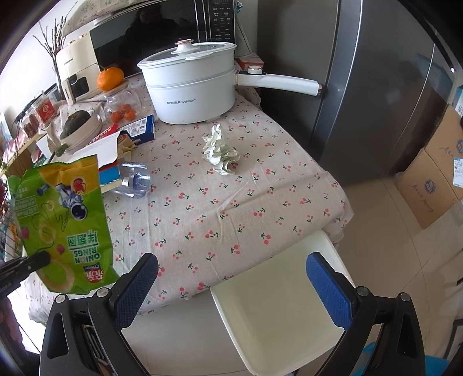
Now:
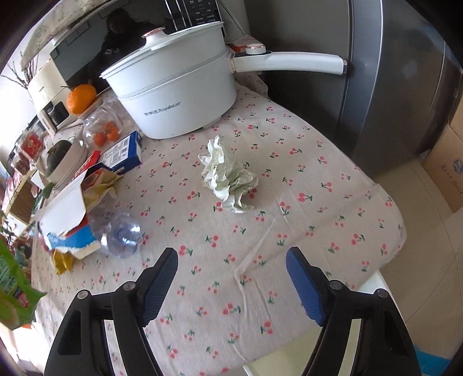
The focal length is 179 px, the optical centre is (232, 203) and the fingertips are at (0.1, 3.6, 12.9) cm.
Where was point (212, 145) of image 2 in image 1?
[214, 128]
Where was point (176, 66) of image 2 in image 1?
[198, 74]
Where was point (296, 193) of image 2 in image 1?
[264, 168]
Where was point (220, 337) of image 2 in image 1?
[200, 256]
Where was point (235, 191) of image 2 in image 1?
[224, 161]
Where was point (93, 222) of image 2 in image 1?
[119, 166]
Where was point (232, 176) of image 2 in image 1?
[223, 152]
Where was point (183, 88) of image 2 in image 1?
[199, 90]
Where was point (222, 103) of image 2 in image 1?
[223, 106]
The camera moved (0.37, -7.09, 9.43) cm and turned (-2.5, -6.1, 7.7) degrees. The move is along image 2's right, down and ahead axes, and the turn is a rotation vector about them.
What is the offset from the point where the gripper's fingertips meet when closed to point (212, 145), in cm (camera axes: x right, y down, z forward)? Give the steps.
Match in image 1: (214, 128)
Lens distortion: too large to triangulate
Depth by eye ≈ 17.9 cm
Right of the camera ≈ -2.1 cm
Down from the camera ≈ -6.1 cm
Offset = (right, down, depth) − fingertips = (-2.1, -6.1, 17.9) − (0.1, 3.6, 12.9) = (-2.2, -9.7, 5.0) cm
Between the fingers? no
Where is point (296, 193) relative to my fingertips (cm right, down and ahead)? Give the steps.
Match in image 1: (264, 168)
Lens distortion: small
Corrected for the turn = (264, 168) rotated by (2.5, 6.1, -7.7) degrees = (279, 153)
Disparity in y = 153 − 193 = -40 px
Pixels from centre = 153 − 203 = -50 px
Depth = (focal length × move down − pixels from centre × move ahead) / disparity = (179 × (-7.09) − (-50) × 9.43) / (-40) = (-1269.11 − (-471.5)) / (-40) = -797.61 / (-40) = 19.9 cm
Right of the camera ≈ 7.5 cm
Down from the camera ≈ -1.2 cm
Offset = (right, down, depth) − fingertips = (7.5, -1.2, 19.9) − (0.1, 3.6, 12.9) = (7.4, -4.8, 7.0) cm
Between the fingers? no
